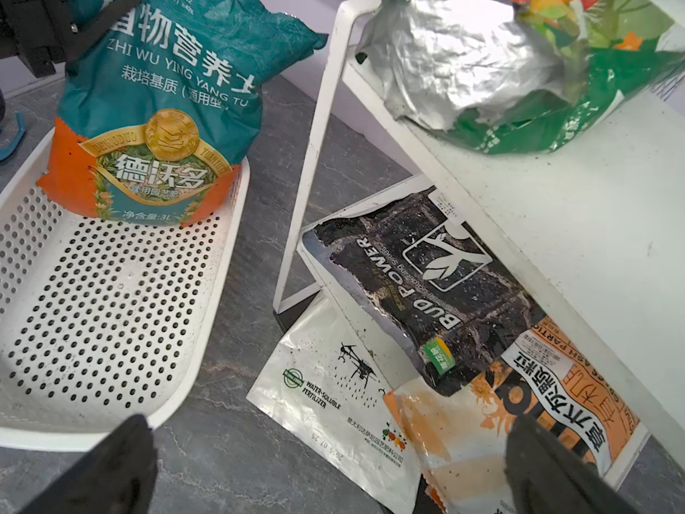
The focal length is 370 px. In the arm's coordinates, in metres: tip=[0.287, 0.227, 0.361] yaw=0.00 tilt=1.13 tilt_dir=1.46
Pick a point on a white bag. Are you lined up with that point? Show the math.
White bag: at (321, 386)
Going straight down, the gripper lands at: (248, 506)
Error right in the picture ≈ 0.065 m
Error up in the picture ≈ 0.101 m
Picture right, in the arm's axes = (cos(yaw), sin(yaw)) = (cos(0.00), sin(0.00)) = (1.000, 0.000)
Picture up, in the arm's axes = (-sin(yaw), cos(yaw)) = (0.000, 1.000)
Move = error right * picture right + error up * picture up = 0.065 * (1.000, 0.000) + 0.101 * (0.000, 1.000) = (0.065, 0.101) m
New position = tip + move = (0.287, 0.227) + (0.065, 0.101) = (0.352, 0.328) m
Length of the move = sqrt(0.065^2 + 0.101^2) = 0.120 m
Lined up (within 0.02 m)? 0.120 >= 0.02, so no
